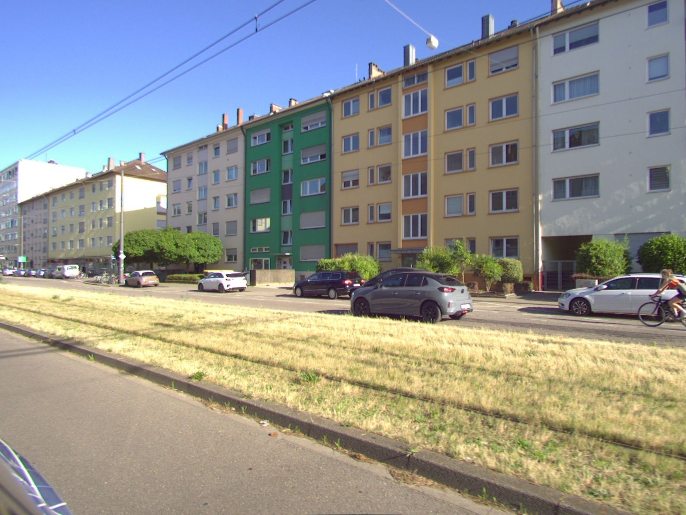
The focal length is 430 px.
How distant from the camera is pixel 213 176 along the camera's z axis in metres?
47.8

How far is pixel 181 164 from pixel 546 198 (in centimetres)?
4236

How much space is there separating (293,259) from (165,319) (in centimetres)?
2817

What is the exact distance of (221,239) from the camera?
46.2m

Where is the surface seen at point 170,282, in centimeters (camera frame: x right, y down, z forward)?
(-1695, 239, 4303)

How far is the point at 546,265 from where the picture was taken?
2466cm

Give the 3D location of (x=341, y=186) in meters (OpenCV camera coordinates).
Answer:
(-0.06, -5.70, 35.13)

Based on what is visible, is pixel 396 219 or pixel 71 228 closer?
pixel 396 219

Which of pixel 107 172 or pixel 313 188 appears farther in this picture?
pixel 107 172

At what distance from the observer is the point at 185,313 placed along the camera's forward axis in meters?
12.1

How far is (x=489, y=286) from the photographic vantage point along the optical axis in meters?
11.5

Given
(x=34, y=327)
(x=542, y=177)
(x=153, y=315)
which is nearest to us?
(x=34, y=327)

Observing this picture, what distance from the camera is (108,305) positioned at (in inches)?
576

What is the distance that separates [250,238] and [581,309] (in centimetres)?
3335

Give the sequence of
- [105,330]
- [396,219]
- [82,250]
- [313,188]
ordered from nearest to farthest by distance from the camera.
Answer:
1. [105,330]
2. [396,219]
3. [313,188]
4. [82,250]

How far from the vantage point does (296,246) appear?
38.3m

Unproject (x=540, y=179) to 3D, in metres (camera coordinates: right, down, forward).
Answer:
(11.53, -4.43, 24.53)

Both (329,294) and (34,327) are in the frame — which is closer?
(34,327)

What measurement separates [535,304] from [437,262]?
329 inches

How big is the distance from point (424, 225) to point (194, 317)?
21225 millimetres

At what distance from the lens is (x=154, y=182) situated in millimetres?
68559

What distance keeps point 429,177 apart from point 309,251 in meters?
13.0

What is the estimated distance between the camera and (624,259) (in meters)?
19.5
